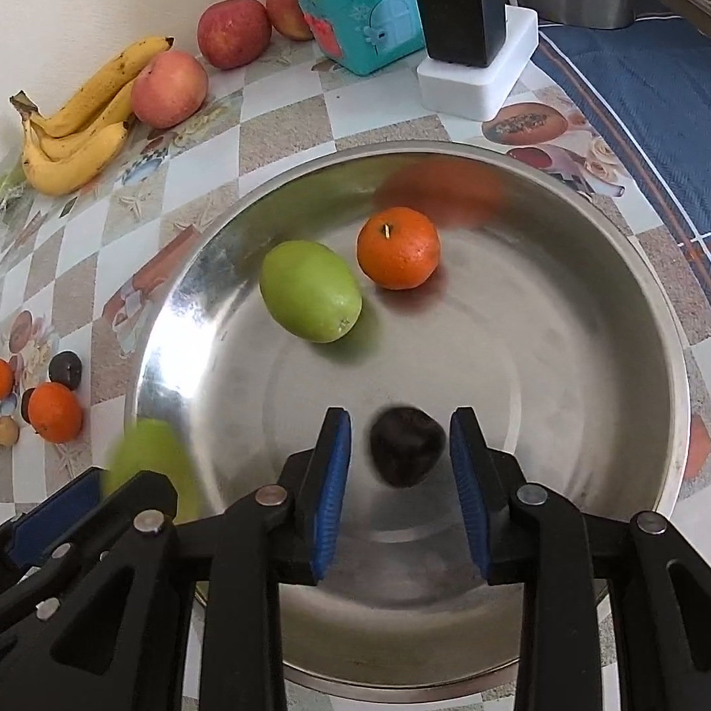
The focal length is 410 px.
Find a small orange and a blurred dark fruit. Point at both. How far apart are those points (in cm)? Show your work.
Small orange: pixel (399, 247), depth ≈ 16.2 cm
Blurred dark fruit: pixel (403, 447), depth ≈ 15.7 cm
Gap across the image ≈ 8.0 cm
Depth gap = 16.2 - 15.7 = 0.5 cm
Total distance = √(gap across the image² + depth gap²) = √(8.0² + 0.5²) = 8.0 cm
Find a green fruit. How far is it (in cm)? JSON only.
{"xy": [310, 290], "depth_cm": 15.8}
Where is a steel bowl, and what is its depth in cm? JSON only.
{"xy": [629, 272], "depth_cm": 13.5}
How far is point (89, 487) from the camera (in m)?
0.11
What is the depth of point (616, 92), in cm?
21.0
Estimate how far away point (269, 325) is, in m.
0.19
